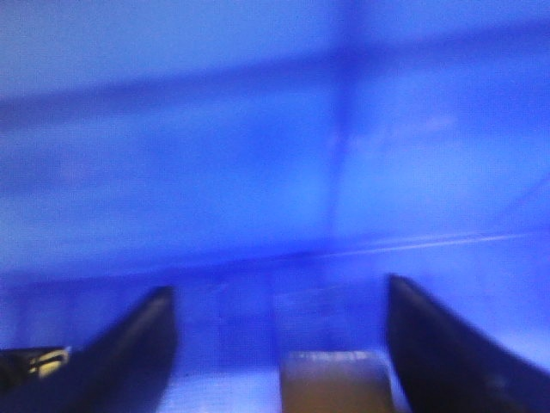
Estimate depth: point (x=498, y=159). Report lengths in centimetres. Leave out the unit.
10.0
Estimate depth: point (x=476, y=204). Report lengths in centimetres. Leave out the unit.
12.9
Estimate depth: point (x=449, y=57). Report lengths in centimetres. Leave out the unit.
6.5
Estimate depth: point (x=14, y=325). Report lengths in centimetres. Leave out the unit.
17.2
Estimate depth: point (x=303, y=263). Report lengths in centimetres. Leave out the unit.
17.1
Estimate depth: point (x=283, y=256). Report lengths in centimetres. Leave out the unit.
16.7
